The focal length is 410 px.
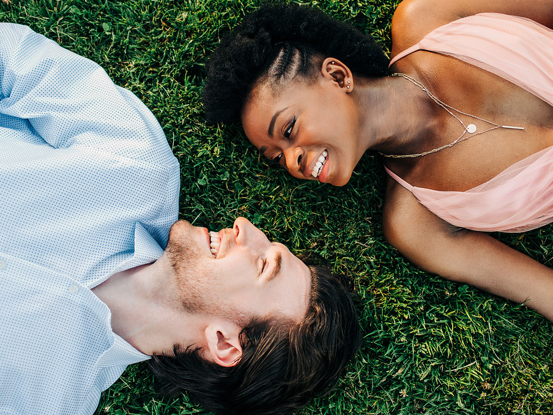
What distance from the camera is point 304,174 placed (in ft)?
9.41

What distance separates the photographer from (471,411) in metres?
3.37

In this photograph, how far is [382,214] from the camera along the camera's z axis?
351 centimetres

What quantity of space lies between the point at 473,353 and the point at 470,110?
6.36 feet

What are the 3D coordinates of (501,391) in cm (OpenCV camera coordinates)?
(182, 148, 341)

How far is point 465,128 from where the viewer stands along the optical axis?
3014 millimetres

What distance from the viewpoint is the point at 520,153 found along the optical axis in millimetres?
2941

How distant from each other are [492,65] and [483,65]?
0.06m

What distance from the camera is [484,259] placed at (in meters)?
3.20

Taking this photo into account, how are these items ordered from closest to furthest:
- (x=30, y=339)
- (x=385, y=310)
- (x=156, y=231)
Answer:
(x=30, y=339) < (x=156, y=231) < (x=385, y=310)

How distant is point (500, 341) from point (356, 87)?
7.72 feet

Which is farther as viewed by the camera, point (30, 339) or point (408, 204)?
point (408, 204)

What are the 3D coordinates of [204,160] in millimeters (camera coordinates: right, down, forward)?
(-598, -391, 3384)

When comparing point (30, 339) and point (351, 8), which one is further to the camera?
point (351, 8)

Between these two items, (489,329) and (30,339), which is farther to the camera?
(489,329)

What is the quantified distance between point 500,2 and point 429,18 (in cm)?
54

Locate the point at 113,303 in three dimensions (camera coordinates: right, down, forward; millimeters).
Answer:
(-1056, 623, 2652)

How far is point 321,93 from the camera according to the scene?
271 cm

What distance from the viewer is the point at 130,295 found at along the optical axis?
105 inches

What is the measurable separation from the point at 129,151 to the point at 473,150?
7.91 ft

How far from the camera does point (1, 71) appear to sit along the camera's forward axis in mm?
2747

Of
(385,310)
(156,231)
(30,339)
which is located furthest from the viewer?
(385,310)

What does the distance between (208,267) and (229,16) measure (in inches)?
83.9
